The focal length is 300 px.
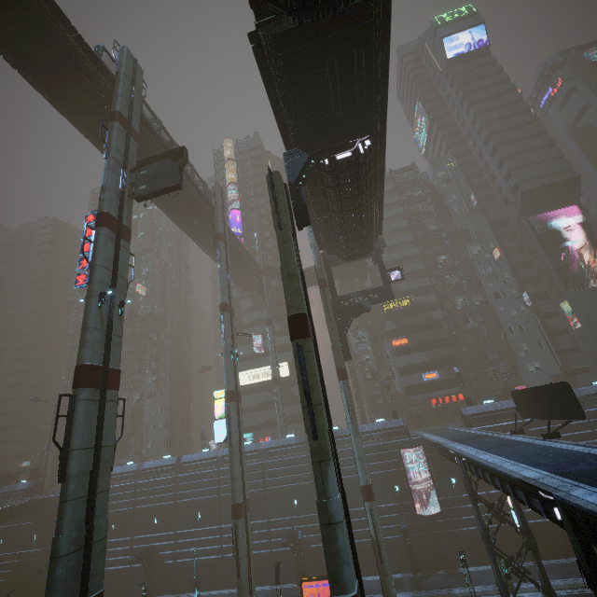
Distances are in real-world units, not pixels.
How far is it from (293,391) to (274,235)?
1274 inches

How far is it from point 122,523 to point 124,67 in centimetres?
5015

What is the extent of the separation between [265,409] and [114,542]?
82.8 ft

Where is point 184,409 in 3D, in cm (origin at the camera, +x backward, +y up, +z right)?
(-6328, -2343, -2422)

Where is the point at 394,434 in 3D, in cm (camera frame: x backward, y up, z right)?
(-3512, -1597, 1125)

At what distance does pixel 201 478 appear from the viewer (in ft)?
125

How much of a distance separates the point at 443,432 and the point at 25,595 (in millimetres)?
55904

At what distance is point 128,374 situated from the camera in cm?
6406

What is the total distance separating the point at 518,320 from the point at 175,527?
56.8 m

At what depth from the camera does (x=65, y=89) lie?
22.8m

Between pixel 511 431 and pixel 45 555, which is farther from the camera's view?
pixel 45 555

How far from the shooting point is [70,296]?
72.2 meters

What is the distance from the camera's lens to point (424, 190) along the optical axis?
188 ft

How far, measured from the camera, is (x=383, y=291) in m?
29.1

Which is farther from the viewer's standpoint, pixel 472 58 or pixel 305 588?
pixel 472 58

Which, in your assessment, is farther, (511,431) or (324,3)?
(511,431)

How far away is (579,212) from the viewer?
52688 millimetres

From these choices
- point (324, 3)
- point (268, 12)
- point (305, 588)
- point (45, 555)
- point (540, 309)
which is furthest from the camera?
point (540, 309)

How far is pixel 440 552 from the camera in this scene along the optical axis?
99.2 ft

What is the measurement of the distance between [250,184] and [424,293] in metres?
43.8

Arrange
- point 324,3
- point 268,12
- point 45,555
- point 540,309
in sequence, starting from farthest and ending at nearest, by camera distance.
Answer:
point 540,309
point 45,555
point 268,12
point 324,3

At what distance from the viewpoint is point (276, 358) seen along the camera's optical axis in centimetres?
4519

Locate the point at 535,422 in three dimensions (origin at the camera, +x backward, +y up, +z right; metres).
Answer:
(-32.06, -13.28, 25.50)
